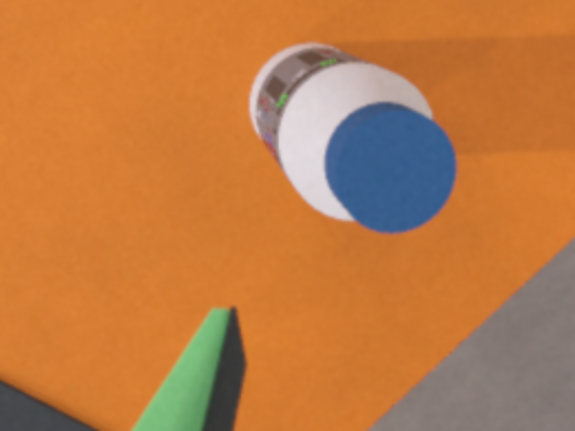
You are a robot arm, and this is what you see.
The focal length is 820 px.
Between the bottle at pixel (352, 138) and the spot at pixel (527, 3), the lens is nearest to the bottle at pixel (352, 138).
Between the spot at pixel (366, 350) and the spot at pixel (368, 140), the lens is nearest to the spot at pixel (368, 140).
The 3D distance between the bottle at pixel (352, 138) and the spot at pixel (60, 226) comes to 5 inches.
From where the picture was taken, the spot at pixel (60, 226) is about 11 inches away.
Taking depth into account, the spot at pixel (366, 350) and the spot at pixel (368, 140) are 6 inches apart.
